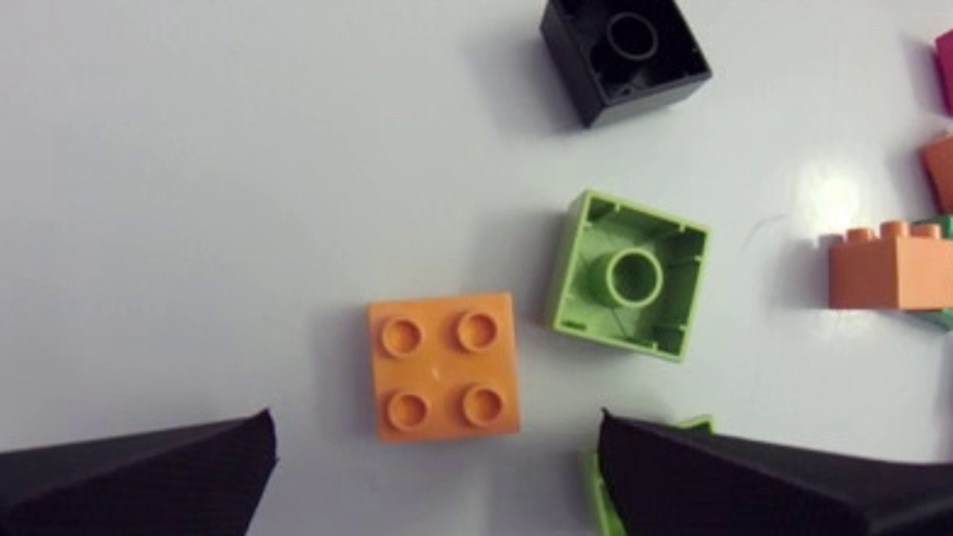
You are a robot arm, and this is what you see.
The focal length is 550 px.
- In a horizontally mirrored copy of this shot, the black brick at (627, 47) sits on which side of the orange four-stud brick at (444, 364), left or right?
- left
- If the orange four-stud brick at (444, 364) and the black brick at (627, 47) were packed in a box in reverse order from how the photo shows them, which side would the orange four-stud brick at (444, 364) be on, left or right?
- right
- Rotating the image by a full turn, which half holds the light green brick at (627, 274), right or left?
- right
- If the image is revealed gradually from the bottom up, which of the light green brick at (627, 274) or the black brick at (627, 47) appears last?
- the black brick
